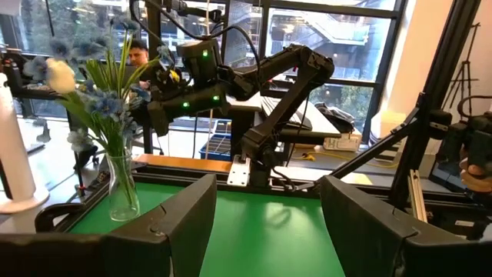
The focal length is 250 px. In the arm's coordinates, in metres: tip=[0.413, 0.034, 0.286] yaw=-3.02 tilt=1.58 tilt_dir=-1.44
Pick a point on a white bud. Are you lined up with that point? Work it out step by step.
White bud: pixel (58, 75)
Going straight down, the gripper lands: below the image
Offset right in the image ≈ -0.275 m
Offset up in the image ≈ 0.251 m
Image right, in the arm's axes = (cos(yaw), sin(yaw)) = (cos(-3.02), sin(-3.02)) = (-0.993, -0.121)
Image up, in the arm's axes = (-sin(yaw), cos(yaw)) = (0.121, -0.993)
Move = offset right × image right + offset up × image up = -0.275 × (-0.993, -0.121) + 0.251 × (0.121, -0.993) = (0.303, -0.216) m
Target = tip + move = (0.413, 0.034) + (0.303, -0.216) = (0.716, -0.182) m
Distance to move = √(0.303² + (-0.216)²) = 0.372 m
Lined up (within 0.02 m)? 0.372 ≥ 0.02, so no
